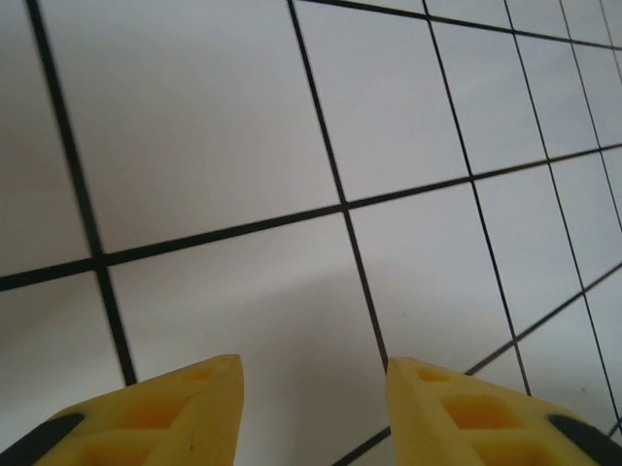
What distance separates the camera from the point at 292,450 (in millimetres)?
143

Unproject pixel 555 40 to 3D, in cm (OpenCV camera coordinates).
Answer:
(20.7, -16.4, 32.0)

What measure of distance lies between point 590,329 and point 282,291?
10.12 inches

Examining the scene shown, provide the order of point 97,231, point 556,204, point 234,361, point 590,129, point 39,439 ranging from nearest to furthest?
point 39,439
point 234,361
point 97,231
point 556,204
point 590,129

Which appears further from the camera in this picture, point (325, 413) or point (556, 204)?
point (556, 204)

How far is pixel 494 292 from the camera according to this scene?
0.733 feet

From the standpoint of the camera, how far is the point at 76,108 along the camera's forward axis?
0.121 metres

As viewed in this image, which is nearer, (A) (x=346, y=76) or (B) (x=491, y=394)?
(B) (x=491, y=394)

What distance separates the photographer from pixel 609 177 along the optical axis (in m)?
0.340

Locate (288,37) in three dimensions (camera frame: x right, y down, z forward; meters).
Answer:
(-0.009, -0.088, 0.170)

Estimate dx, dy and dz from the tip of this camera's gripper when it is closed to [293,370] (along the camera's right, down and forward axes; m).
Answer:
(-0.007, 0.018, 0.054)

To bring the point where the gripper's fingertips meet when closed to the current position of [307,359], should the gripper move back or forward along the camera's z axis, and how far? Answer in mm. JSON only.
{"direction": "forward", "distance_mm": 58}

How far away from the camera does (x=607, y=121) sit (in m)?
0.356

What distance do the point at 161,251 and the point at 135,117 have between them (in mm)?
47

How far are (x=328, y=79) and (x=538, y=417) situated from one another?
0.158 m

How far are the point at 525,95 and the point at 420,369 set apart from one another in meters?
0.271

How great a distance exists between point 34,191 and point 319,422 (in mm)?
127

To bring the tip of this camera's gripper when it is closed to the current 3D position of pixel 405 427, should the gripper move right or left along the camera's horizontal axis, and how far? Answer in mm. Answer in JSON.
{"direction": "right", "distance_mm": 18}

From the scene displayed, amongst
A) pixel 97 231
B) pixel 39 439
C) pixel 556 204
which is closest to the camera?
pixel 39 439

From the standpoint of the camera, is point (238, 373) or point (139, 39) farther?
point (139, 39)

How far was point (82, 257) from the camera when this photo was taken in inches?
4.56

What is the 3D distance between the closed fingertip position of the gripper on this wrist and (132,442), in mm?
46

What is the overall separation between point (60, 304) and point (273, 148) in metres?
0.093

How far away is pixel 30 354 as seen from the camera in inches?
4.16

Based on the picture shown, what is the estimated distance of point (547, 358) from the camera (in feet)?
0.798

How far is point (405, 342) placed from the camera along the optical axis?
181mm

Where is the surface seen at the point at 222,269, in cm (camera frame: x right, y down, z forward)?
(-3.1, 1.2, 13.9)
